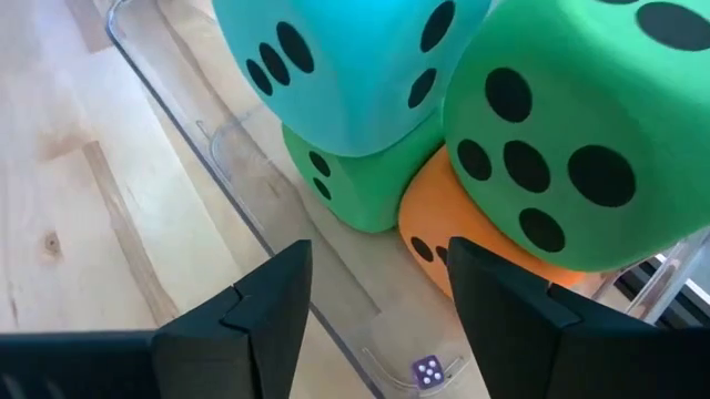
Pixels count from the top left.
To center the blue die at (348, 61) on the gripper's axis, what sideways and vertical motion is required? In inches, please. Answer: left: 0.4in, then up: 2.2in
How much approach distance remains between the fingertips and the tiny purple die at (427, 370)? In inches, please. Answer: 2.2in
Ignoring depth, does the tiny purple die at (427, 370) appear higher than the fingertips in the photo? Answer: no
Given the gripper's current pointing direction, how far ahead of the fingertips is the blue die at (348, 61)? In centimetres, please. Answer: 1.6cm
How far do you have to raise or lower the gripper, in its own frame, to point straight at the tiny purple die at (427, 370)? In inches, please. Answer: down: 4.0in
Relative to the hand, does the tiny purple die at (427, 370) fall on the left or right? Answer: right
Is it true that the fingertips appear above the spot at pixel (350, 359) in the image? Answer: yes
